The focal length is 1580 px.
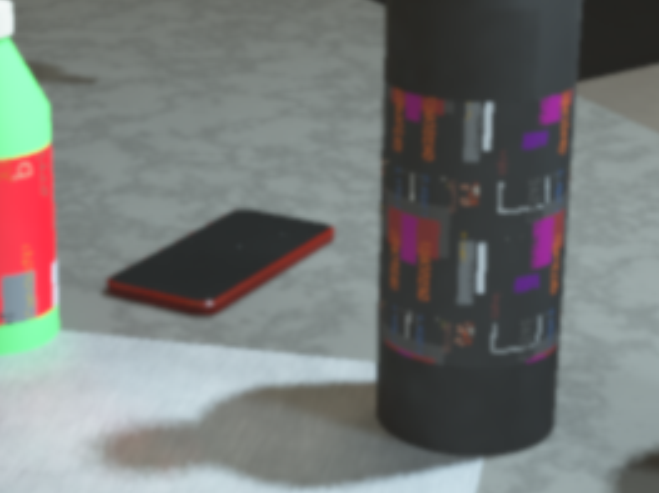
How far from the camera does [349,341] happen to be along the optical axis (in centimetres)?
76.7

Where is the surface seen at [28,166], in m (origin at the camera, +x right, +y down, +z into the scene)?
(-0.139, -0.037, 0.720)

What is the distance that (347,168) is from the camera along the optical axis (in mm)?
1029

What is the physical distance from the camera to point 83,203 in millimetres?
955

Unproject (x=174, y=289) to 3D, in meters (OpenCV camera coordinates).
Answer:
(-0.079, 0.022, 0.804)

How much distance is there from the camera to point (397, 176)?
63.6cm

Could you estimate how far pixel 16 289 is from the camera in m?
0.734

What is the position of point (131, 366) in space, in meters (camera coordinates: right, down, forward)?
(-0.092, 0.056, 0.733)

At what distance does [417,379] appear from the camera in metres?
0.655

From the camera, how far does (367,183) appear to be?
99.9 centimetres

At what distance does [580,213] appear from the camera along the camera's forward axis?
95.0 centimetres

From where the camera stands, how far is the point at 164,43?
4.485ft
